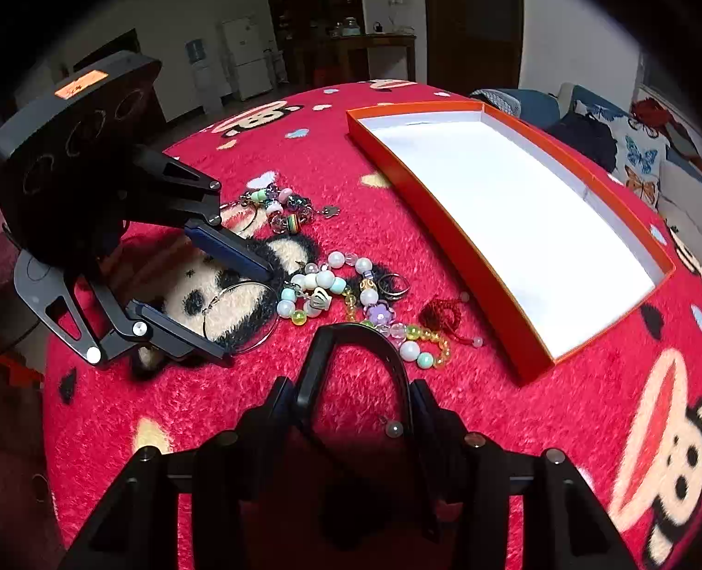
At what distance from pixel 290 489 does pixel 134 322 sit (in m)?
0.104

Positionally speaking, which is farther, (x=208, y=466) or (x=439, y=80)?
(x=439, y=80)

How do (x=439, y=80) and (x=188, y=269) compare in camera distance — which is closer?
(x=188, y=269)

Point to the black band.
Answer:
[355,359]

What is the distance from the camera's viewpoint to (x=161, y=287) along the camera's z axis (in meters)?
0.177

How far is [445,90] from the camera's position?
6.373ft

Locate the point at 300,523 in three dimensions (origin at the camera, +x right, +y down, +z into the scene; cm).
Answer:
(-2.1, 9.9, 8.7)

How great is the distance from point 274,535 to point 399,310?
0.129m

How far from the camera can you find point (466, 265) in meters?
0.145

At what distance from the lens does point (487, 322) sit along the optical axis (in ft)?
0.467

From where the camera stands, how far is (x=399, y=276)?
0.165m

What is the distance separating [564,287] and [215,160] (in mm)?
382

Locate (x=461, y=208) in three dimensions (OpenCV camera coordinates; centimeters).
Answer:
(8.2, -5.9, 19.8)

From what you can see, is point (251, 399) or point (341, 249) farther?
point (341, 249)

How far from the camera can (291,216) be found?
0.187m

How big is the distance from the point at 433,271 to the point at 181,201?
0.157 metres

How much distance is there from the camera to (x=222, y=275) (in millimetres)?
176

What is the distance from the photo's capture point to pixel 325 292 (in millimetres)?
160
